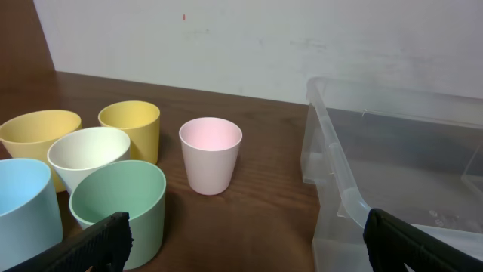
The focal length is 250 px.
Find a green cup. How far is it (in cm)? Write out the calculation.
Position in the image: (123, 187)
Edge pixels: (93, 172), (162, 238)
Size in the image = √((162 - 93)² + (238 - 172)²) = 95 px
Real size ≈ 9.3 cm
Distance = focal length × real size / size in the image = 250 × 9.3 / 95 = 24.5 cm
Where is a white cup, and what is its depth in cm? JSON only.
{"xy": [94, 146], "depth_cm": 29.1}
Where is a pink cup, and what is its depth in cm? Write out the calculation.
Position in the image: (210, 135)
Edge pixels: (207, 117), (221, 192)
Size in the image = √((221 - 207)² + (192 - 117)²) = 76 px
Real size ≈ 10.3 cm
Distance = focal length × real size / size in the image = 250 × 10.3 / 76 = 33.9 cm
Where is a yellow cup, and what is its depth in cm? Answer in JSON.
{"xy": [31, 131], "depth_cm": 30.3}
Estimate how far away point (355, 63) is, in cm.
54.6
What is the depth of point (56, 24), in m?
0.589
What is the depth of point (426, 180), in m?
0.394
